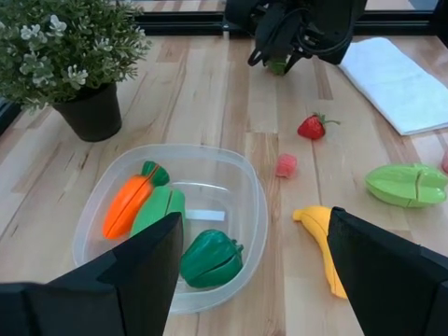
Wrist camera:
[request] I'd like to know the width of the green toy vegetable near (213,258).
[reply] The width across the green toy vegetable near (213,258) works out to 44 mm.
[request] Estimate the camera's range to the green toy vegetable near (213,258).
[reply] Looking through the camera, the green toy vegetable near (213,258) is about 255 mm away.
